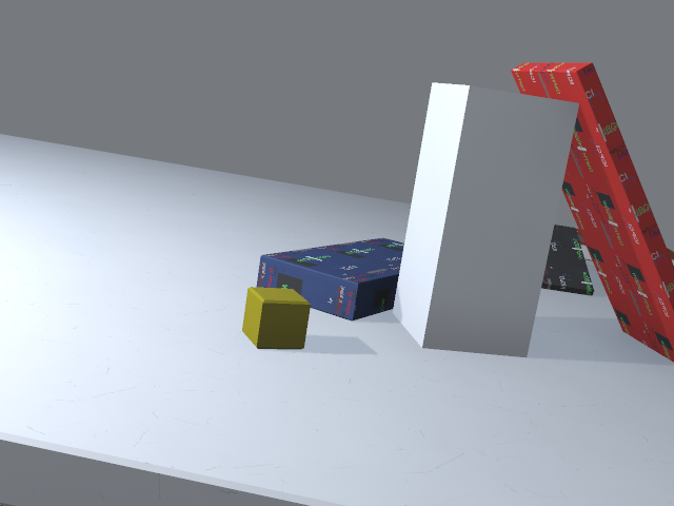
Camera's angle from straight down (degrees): 79
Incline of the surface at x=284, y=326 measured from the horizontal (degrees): 90
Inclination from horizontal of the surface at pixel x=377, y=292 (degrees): 90
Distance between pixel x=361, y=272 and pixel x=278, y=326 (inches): 5.0
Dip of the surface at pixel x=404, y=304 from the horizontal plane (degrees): 90
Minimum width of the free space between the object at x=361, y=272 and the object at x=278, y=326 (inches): 2.5
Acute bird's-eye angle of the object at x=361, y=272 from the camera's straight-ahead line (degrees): 31
